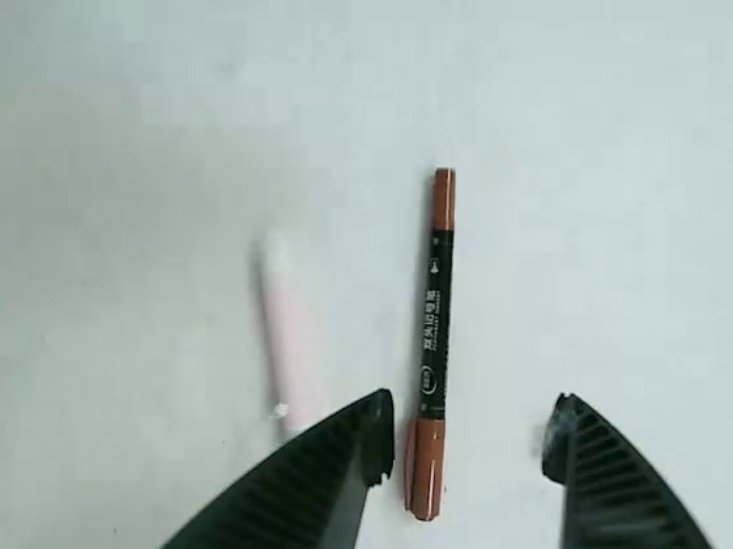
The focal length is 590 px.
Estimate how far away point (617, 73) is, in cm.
26.5
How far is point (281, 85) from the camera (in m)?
0.24
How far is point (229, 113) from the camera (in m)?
0.23
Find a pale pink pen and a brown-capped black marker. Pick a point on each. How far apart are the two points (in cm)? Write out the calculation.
Pale pink pen: pixel (290, 341), depth ≈ 24.0 cm
Brown-capped black marker: pixel (431, 327), depth ≈ 24.7 cm
Difference in the image plane ≈ 5.8 cm
Depth difference = 24.7 - 24.0 = 0.7 cm
Straight-line distance = sqrt(difference in the image plane^2 + depth difference^2) = sqrt(5.8^2 + 0.7^2) = 5.8 cm
